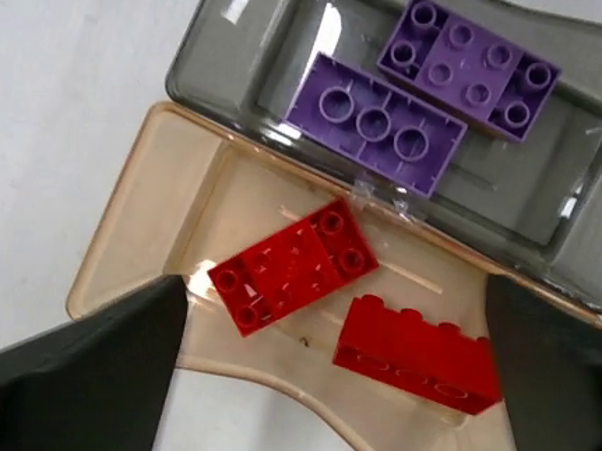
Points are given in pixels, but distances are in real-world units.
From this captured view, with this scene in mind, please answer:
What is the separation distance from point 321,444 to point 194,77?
165 mm

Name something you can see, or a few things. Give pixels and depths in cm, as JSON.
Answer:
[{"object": "amber bin", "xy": [203, 200], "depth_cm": 24.1}]

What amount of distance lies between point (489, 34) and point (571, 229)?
8.7 cm

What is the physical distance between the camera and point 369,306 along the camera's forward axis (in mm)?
220

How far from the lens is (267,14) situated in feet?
0.762

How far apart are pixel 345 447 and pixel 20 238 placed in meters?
0.176

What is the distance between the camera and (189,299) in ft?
0.816

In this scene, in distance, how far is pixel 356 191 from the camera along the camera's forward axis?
18.7 centimetres

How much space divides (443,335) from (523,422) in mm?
98

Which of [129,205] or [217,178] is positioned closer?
[129,205]

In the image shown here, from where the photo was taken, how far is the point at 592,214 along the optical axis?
0.212 m

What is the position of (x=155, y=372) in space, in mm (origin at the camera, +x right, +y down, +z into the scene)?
(-34, 35, 132)

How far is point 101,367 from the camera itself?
4.14 inches

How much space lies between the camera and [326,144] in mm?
207

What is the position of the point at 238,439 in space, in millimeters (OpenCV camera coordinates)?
(-28, 97, 251)

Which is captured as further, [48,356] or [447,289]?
[447,289]

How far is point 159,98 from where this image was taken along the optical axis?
24.4 cm
